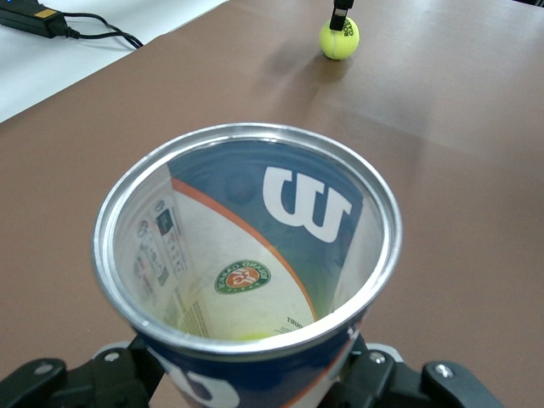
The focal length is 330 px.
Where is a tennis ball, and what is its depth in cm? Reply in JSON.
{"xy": [338, 44], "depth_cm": 54.2}
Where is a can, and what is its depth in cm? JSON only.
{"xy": [246, 242], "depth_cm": 15.8}
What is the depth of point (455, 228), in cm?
35.4
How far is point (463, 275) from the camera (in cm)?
31.6
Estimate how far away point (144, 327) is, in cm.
7.8
